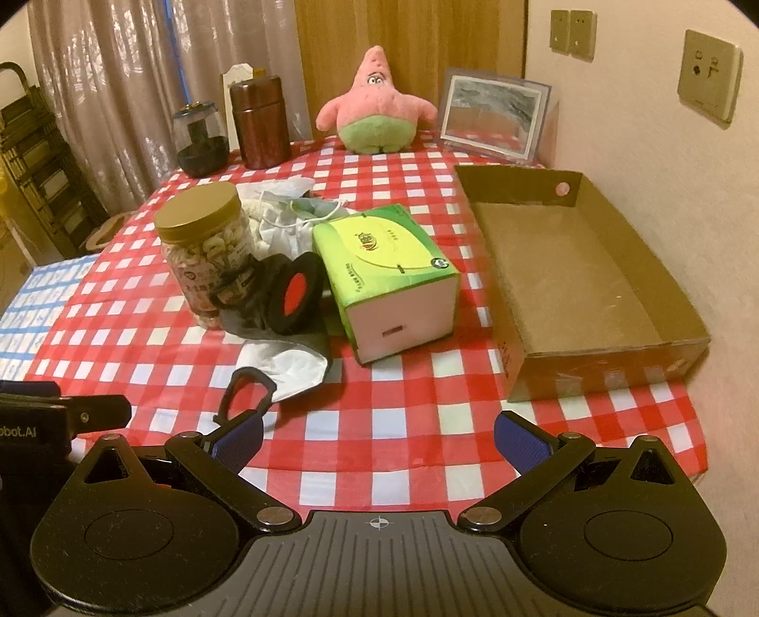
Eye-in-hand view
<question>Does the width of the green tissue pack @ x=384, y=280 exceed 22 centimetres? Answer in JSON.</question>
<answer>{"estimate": false}</answer>
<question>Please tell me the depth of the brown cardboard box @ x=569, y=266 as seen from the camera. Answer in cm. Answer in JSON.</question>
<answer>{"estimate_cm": 38.7}</answer>
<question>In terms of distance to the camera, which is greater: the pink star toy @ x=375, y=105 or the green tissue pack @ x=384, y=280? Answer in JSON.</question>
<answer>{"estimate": "pink star toy"}</answer>
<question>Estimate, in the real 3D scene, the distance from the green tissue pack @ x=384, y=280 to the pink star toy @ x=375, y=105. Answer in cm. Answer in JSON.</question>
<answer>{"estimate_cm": 48.3}</answer>
